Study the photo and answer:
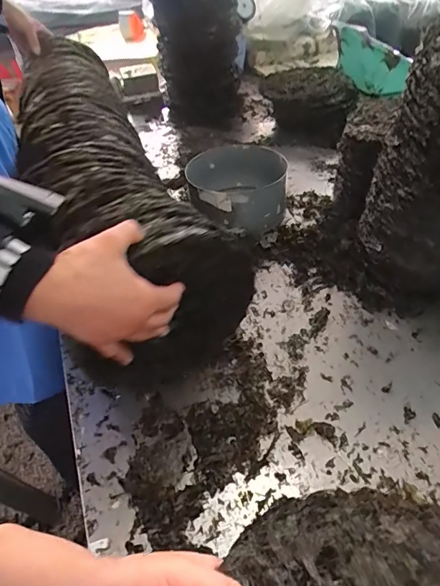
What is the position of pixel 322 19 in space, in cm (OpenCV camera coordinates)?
(37.4, -100.3, 156.3)

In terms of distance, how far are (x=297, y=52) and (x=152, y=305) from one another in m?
1.405

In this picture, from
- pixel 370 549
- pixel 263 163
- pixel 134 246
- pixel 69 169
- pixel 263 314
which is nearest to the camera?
pixel 370 549

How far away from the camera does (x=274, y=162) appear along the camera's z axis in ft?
2.984

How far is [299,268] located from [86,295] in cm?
43.0

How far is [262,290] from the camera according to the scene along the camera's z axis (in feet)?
2.157

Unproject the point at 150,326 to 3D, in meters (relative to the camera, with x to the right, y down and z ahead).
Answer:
(-0.065, 0.031, 0.399)

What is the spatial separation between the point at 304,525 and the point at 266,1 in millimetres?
1547

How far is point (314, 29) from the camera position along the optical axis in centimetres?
151.4

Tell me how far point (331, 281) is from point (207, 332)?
24.3 centimetres

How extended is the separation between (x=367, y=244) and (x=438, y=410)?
262 millimetres

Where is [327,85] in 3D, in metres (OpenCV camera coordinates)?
(0.262, -0.504, 1.035)

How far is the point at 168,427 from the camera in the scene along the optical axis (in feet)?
1.652

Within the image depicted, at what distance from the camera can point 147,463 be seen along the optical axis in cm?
46.6

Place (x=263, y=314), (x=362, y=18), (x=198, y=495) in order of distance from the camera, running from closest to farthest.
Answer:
(x=198, y=495) → (x=263, y=314) → (x=362, y=18)

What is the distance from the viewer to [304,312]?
24.60 inches

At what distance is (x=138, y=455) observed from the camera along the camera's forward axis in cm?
47.7

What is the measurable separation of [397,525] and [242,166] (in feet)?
2.437

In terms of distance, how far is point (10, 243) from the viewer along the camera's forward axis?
296 millimetres

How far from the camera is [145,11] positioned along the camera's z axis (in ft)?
5.298

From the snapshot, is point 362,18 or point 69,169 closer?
point 69,169

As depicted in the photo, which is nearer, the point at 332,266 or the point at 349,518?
the point at 349,518

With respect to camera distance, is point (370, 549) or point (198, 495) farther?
point (198, 495)
